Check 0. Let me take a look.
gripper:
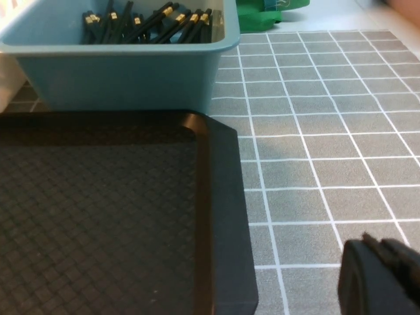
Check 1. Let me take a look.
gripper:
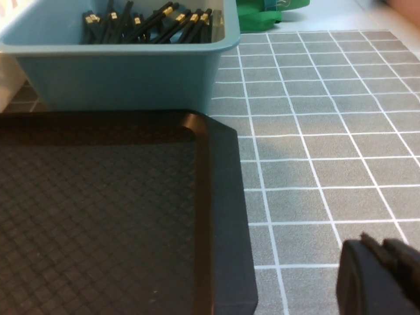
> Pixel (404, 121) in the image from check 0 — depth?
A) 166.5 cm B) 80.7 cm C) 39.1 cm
C) 39.1 cm
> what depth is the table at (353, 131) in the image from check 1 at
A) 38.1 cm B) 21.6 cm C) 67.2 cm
A) 38.1 cm
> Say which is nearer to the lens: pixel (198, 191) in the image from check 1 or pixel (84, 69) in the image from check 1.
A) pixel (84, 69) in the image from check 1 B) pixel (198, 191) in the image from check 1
B) pixel (198, 191) in the image from check 1
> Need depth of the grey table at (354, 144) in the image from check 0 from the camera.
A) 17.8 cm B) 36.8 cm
B) 36.8 cm
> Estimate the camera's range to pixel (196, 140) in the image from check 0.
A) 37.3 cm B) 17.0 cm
A) 37.3 cm
